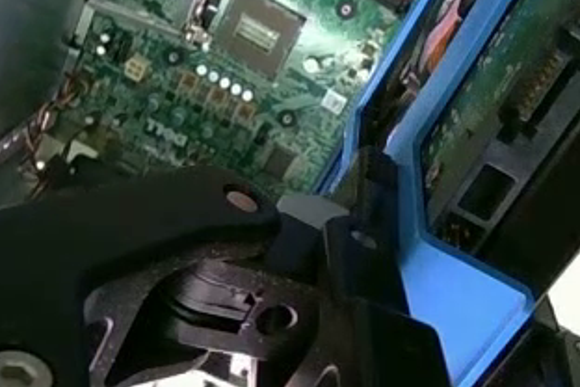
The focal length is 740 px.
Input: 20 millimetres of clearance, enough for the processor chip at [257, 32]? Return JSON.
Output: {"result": false}
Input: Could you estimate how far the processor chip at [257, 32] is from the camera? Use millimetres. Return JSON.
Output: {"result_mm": 421}
